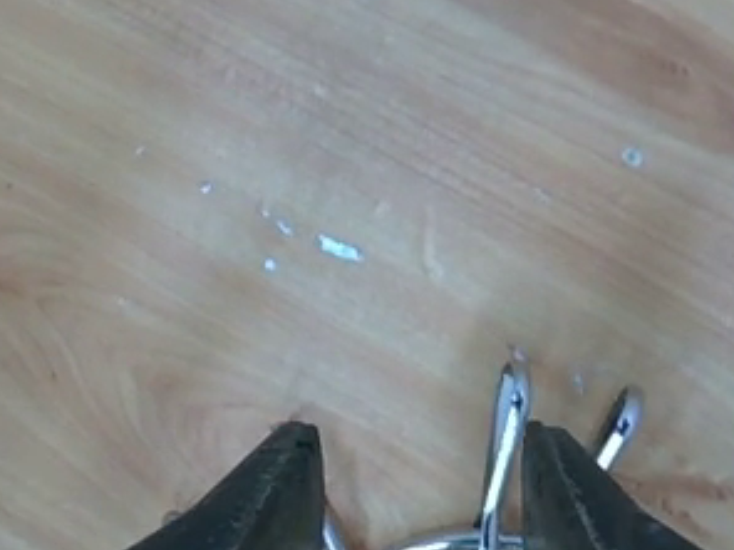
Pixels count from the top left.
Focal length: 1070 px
camera-to-point (105,301) distance (centimetres): 20.6
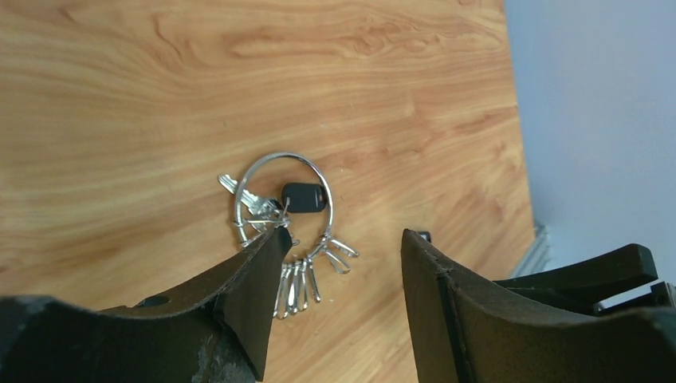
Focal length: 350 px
camera-to-point (256,232) distance (centimetres): 23.0
